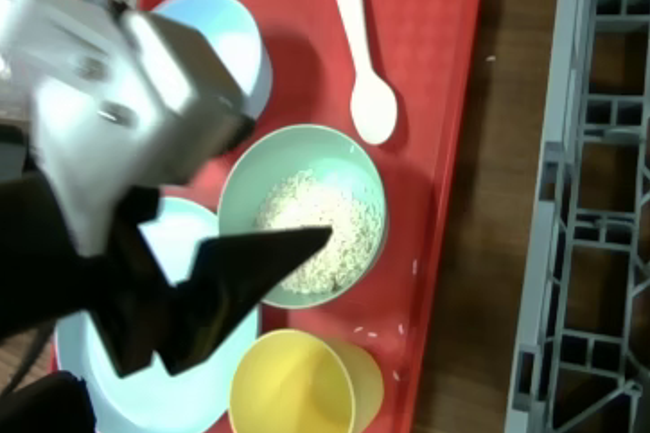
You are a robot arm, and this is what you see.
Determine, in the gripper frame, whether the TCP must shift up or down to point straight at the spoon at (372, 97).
Down.

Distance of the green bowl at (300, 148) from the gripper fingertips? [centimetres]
About 31.4 cm.

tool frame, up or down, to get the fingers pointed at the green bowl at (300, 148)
Down.

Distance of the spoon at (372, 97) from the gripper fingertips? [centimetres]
About 33.3 cm.

